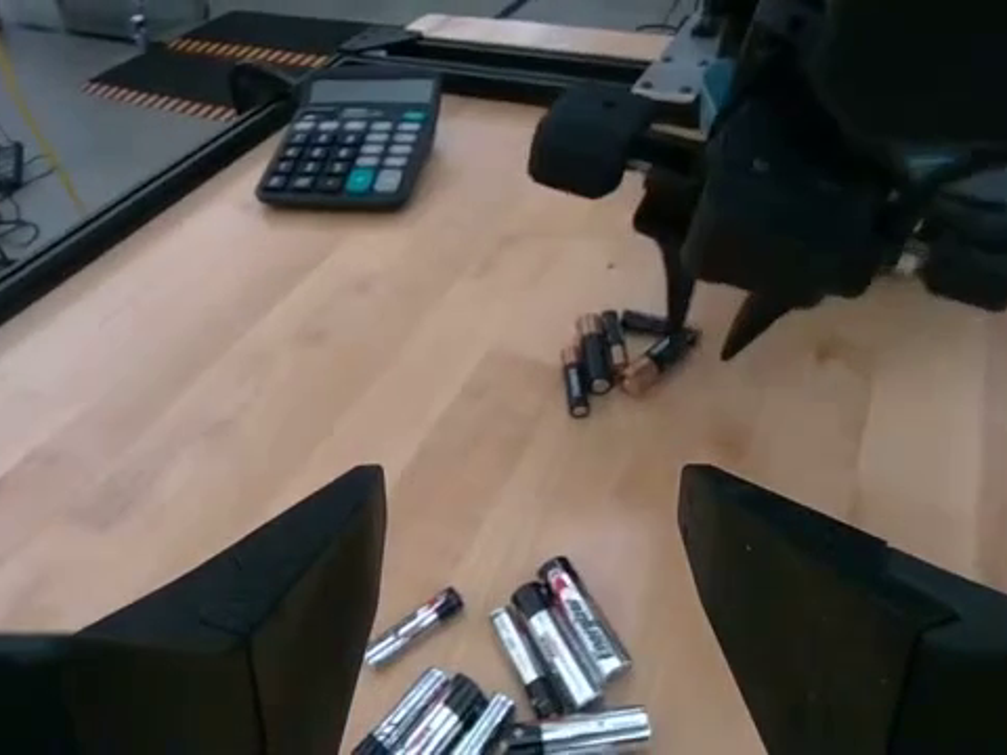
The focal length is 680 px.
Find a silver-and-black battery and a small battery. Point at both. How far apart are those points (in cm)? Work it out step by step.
Silver-and-black battery: at (582, 693), depth ≈ 23.8 cm
Small battery: at (512, 636), depth ≈ 25.6 cm
Difference in the image plane ≈ 2.7 cm
Depth difference = 25.6 − 23.8 = 1.8 cm
Distance = √(difference in the image plane² + depth difference²) = √(2.7² + 1.8²) = 3.2 cm
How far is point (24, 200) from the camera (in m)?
2.439
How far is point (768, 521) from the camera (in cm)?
8.3
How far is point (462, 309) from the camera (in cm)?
40.9
